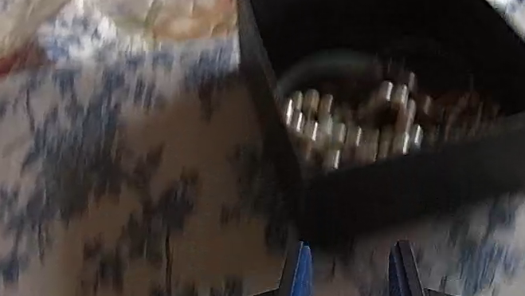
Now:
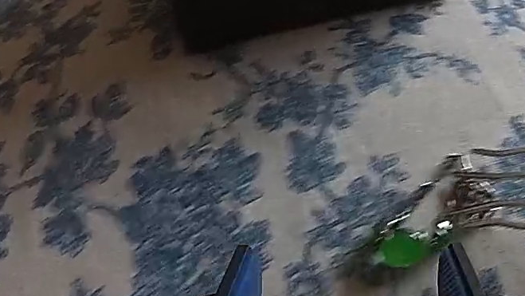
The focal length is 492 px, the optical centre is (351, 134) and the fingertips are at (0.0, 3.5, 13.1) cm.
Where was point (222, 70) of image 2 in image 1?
[339, 268]
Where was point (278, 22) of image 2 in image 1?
[390, 218]
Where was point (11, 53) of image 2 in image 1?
[108, 217]
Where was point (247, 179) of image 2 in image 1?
out of view
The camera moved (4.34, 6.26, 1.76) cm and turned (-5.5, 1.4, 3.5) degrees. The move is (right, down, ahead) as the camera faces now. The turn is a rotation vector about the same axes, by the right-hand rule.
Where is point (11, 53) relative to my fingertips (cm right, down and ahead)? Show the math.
In image 1: (108, 217)
Lens distortion: too large to triangulate
Estimated depth ≈ 18.3 cm
Right of the camera ≈ -15.5 cm
Down from the camera ≈ -3.7 cm
From the fingertips = (right, down, depth) − fingertips = (-15.5, -3.7, 18.3) − (0.0, 3.5, 13.1) = (-15.5, -7.2, 5.2) cm
Is that point where the fingertips would close? no
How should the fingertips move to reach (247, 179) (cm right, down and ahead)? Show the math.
In image 1: out of view, so can't triangulate
Estimated depth ≈ 15.7 cm
Right of the camera = (x − centre x) × depth / focal length = (247 − 351) × 15.7 / 492 = -3.3 cm
Down from the camera = (y − centre y) × depth / focal length = (179 − 134) × 15.7 / 492 = 1.4 cm
From the fingertips = (right, down, depth) − fingertips = (-3.3, 1.4, 15.7) − (0.0, 3.5, 13.1) = (-3.3, -2.1, 2.6) cm
Is that point where the fingertips would close? no
